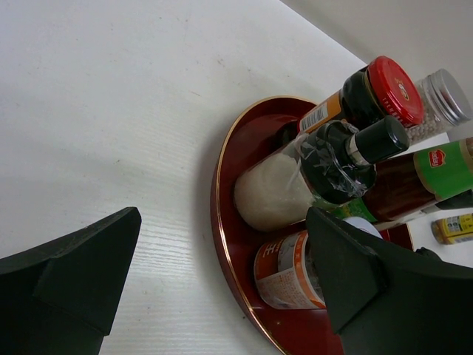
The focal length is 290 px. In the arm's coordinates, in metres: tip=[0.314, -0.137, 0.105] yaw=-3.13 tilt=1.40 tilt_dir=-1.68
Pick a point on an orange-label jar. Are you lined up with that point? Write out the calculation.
Orange-label jar: pixel (288, 270)
Going straight down, the gripper lands at: (156, 250)
Offset right in the image ≈ 0.082 m
Offset up in the image ≈ -0.014 m
Image right, in the arm's axes = (cos(yaw), sin(yaw)) = (cos(-3.13), sin(-3.13)) = (-1.000, -0.012)
Image up, in the arm's axes = (-sin(yaw), cos(yaw)) = (0.012, -1.000)
Move = offset right * image right + offset up * image up = 0.082 * (-1.000, -0.012) + (-0.014) * (0.012, -1.000) = (-0.082, 0.013) m
Goal = tip + move = (0.314, -0.137) + (-0.082, 0.013) = (0.232, -0.124) m
Distance to move = sqrt((-0.082)^2 + 0.013^2) = 0.083 m
Lined up (within 0.02 m)? 0.083 >= 0.02, so no
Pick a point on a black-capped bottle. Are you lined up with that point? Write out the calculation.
Black-capped bottle: pixel (325, 170)
Going straight down, the gripper lands at: (156, 250)
Offset right in the image ≈ 0.068 m
Offset up in the image ≈ 0.039 m
Image right, in the arm's axes = (cos(yaw), sin(yaw)) = (cos(-3.13), sin(-3.13)) = (-1.000, -0.012)
Image up, in the arm's axes = (-sin(yaw), cos(yaw)) = (0.012, -1.000)
Move = offset right * image right + offset up * image up = 0.068 * (-1.000, -0.012) + 0.039 * (0.012, -1.000) = (-0.068, -0.040) m
Goal = tip + move = (0.314, -0.137) + (-0.068, -0.040) = (0.246, -0.177) m
Distance to move = sqrt((-0.068)^2 + (-0.040)^2) = 0.079 m
Lined up (within 0.02 m)? 0.079 >= 0.02, so no
